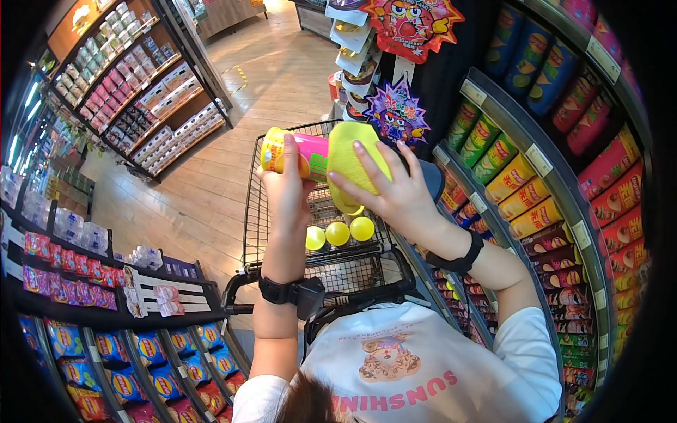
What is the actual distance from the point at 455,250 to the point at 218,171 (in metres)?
1.969

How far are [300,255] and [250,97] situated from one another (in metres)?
2.374

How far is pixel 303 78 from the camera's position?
2.078 metres

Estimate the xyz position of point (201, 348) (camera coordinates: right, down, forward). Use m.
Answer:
(-0.762, 0.886, 0.913)

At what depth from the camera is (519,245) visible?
0.434 metres

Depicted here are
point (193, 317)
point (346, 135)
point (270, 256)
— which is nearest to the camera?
point (270, 256)

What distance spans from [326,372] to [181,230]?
1904mm

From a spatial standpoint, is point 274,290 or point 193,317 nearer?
point 274,290

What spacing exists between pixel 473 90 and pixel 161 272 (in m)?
1.598

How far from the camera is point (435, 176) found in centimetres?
29.4

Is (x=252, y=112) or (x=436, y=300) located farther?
(x=252, y=112)

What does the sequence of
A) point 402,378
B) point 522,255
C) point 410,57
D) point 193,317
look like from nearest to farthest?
point 402,378
point 410,57
point 522,255
point 193,317

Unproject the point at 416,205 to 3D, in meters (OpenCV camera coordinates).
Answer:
(0.120, 0.006, 0.275)

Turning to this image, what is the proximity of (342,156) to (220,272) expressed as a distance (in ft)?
5.234

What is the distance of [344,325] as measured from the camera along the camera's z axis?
0.351m

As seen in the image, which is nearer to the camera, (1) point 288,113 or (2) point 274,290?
(2) point 274,290

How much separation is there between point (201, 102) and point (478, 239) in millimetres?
2494

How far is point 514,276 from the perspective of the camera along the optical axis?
0.768ft

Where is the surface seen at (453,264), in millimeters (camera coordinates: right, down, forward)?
(199, 101, 291)

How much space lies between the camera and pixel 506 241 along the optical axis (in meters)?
0.469

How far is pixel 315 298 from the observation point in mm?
271

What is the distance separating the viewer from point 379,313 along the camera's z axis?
366 mm

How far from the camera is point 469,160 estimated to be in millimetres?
526
